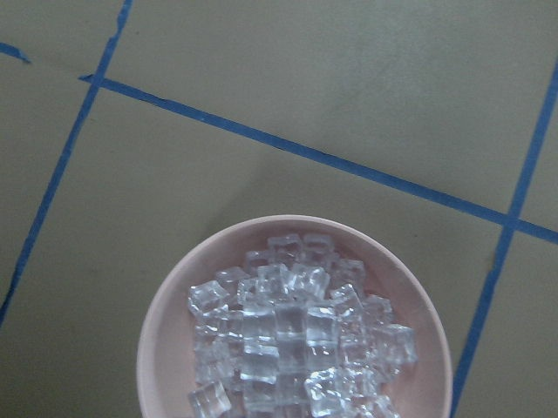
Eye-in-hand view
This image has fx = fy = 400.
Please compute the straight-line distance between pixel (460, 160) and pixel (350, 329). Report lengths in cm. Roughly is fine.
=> Estimated: 18 centimeters.
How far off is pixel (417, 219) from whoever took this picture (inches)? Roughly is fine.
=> Roughly 14 inches from the viewpoint.
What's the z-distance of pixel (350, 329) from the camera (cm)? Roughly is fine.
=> The depth is 30 centimeters.
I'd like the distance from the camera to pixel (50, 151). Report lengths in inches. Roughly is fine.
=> The camera is 15 inches from pixel (50, 151).
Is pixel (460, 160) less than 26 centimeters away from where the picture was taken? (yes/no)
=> no
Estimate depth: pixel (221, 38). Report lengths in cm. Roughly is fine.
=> It's about 39 centimeters away.
